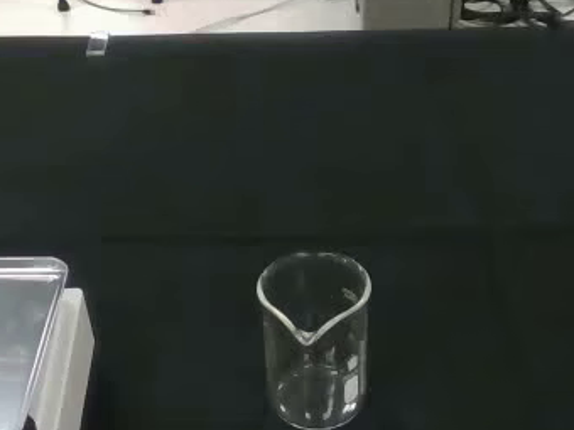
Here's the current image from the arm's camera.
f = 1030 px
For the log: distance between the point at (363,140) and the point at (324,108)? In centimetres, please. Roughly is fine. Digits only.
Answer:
6
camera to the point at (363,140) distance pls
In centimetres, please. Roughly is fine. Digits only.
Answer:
90
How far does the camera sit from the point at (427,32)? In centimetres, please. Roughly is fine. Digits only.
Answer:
105
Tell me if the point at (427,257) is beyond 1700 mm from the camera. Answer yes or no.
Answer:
No
